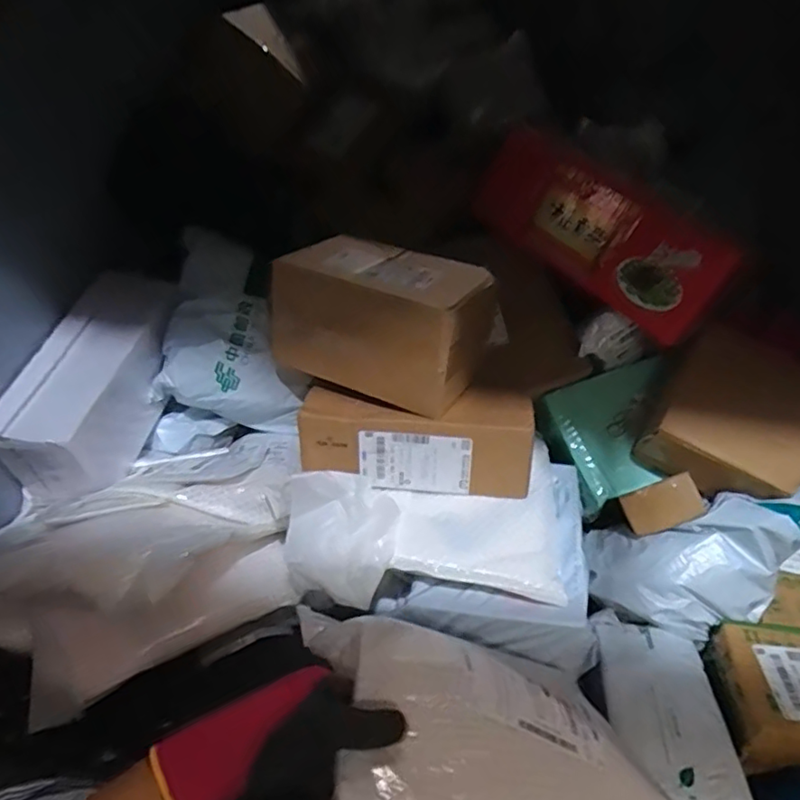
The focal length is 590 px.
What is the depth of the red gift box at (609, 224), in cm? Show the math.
Opposite edges: (496, 155), (710, 305)
True size ≈ 32.8 cm
Size in pixels = √((710 − 496)² + (305 − 155)²) = 261 px
Depth = focal length × true size / size in pixels = 590 × 32.8 / 261 = 74.1 cm
